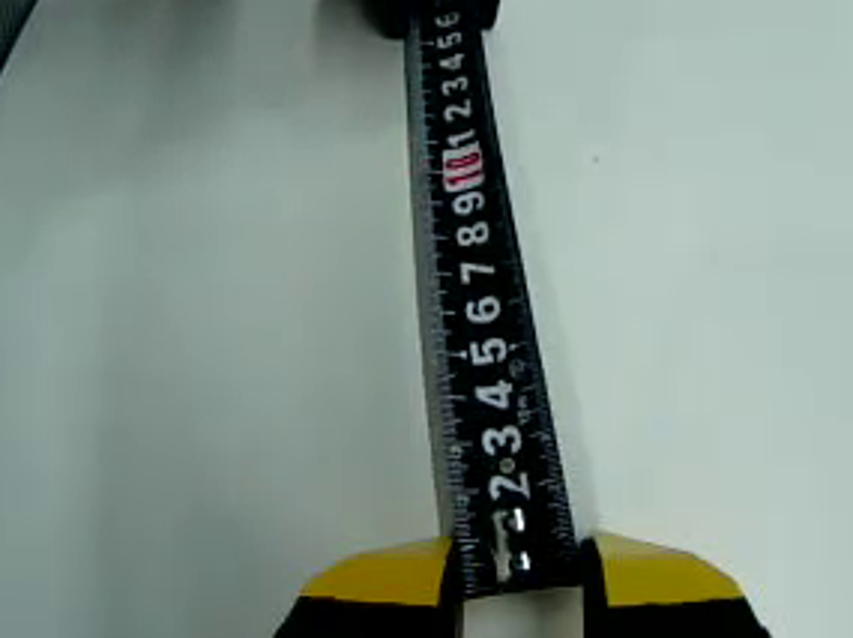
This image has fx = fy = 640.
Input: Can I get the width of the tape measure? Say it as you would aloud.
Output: One inch.
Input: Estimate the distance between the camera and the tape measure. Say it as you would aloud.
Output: Five inches.
